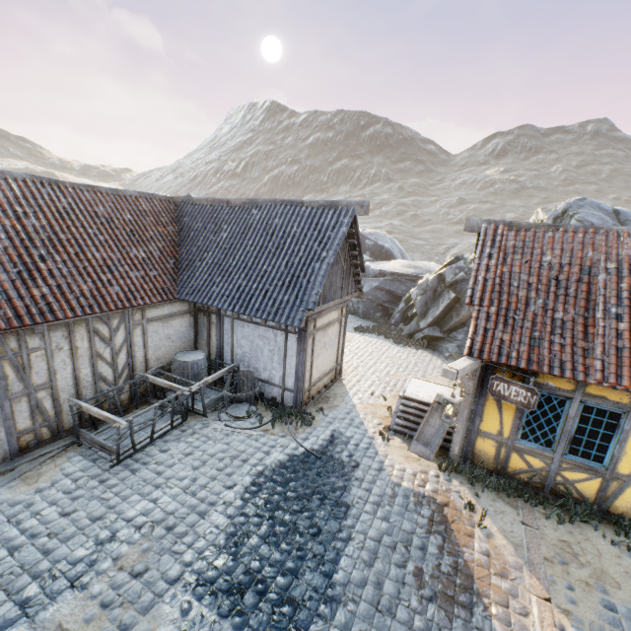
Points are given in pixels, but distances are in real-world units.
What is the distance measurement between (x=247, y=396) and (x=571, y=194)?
90.8 metres

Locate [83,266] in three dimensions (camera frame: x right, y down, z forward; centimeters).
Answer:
(-584, -123, 794)

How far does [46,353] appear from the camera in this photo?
688cm

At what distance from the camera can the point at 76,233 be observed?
8312 millimetres

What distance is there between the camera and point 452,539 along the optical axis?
578cm

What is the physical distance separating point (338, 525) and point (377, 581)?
1.09 m

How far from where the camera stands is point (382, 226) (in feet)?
187

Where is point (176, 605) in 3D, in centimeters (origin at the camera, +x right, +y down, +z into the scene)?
(-196, 411, 446)

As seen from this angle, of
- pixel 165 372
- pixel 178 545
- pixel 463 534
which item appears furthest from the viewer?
pixel 165 372

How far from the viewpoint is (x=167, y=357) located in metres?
9.74

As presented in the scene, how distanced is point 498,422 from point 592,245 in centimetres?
448

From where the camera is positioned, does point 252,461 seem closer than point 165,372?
Yes

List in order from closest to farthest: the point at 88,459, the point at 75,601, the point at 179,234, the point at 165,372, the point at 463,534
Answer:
the point at 75,601 < the point at 463,534 < the point at 88,459 < the point at 165,372 < the point at 179,234

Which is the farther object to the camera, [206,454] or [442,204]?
[442,204]

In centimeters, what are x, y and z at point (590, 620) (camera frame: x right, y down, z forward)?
(408, 453, 469)

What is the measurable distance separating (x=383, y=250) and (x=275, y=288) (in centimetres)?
2337

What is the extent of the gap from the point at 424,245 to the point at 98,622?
5379cm

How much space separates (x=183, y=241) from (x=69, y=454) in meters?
6.89

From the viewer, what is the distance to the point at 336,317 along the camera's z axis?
10461 millimetres

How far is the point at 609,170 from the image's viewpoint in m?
78.8

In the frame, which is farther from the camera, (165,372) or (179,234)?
(179,234)

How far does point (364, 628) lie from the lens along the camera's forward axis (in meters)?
4.38

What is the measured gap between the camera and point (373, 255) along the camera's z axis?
99.7 feet
